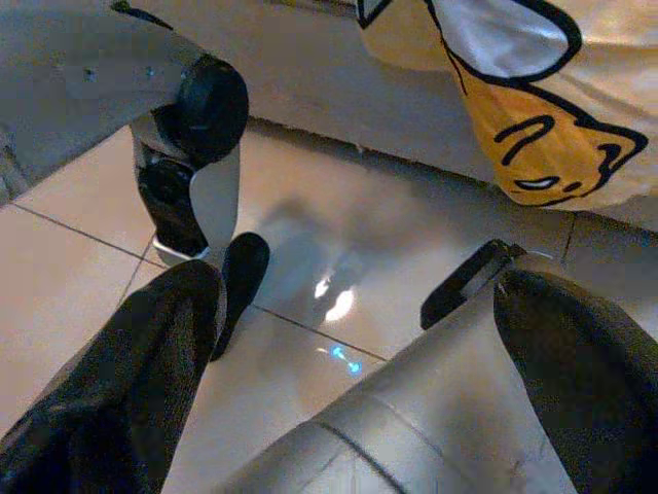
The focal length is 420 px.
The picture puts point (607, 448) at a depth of 7 cm.
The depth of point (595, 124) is 25 cm.
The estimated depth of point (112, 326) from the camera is 7 cm.
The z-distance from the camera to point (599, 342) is 7 cm.
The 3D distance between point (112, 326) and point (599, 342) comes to 8 cm.
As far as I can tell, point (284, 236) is 63 cm from the camera.
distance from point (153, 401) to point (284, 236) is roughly 57 cm
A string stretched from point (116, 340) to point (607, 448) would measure 8 cm.
